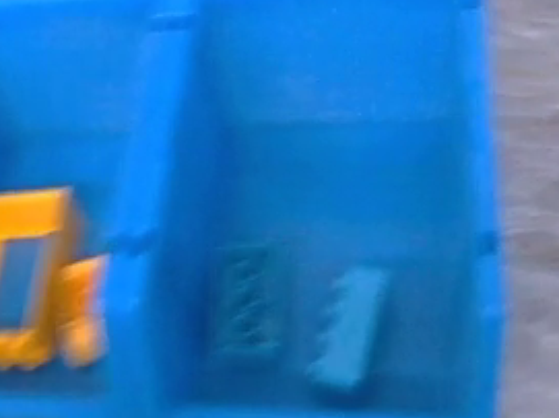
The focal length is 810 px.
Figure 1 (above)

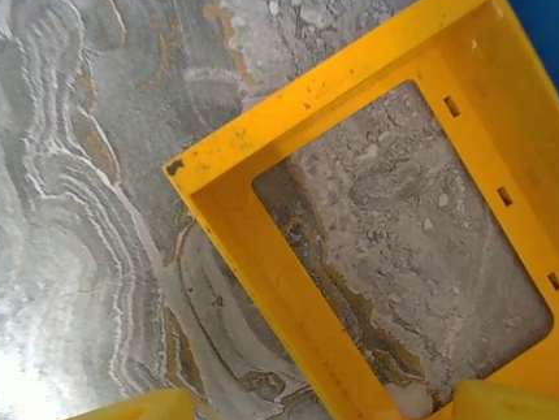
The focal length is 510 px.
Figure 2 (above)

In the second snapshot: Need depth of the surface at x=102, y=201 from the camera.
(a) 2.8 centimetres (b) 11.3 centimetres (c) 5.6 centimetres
(b)
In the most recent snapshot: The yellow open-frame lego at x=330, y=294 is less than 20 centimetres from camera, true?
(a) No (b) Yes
(b)
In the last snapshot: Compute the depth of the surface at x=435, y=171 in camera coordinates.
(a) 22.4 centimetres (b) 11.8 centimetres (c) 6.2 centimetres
(b)
